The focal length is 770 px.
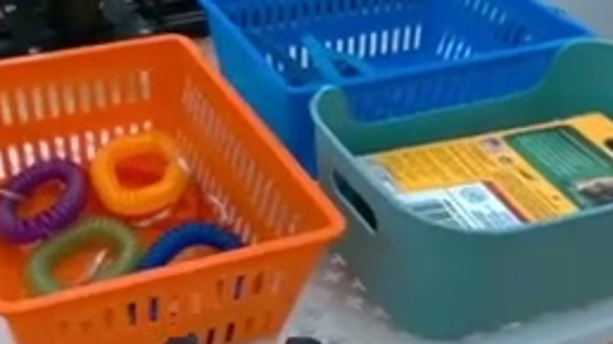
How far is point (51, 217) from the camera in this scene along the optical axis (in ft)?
0.96

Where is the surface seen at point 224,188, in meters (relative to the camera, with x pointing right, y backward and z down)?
(-0.034, -0.312, 0.007)

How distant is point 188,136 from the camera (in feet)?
1.12

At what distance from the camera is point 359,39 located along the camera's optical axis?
17.46 inches

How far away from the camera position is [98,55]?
33.2 cm

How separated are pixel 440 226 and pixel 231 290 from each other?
2.65 inches

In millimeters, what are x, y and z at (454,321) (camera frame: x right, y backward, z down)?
(51, -280, 53)

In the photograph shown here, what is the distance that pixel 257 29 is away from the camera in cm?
41.3

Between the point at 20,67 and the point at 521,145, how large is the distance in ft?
0.69

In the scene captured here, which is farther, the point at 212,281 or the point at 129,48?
the point at 129,48

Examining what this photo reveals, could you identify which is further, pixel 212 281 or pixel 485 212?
pixel 485 212

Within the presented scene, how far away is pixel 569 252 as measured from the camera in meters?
0.28

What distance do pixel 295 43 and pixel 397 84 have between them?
4.23 inches

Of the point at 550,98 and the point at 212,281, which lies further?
the point at 550,98

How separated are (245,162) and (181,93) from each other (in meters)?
0.07

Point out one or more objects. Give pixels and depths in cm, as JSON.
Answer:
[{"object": "orange bin", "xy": [169, 309], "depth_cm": 23.9}]

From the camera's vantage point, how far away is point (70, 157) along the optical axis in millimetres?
341

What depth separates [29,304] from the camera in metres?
0.21
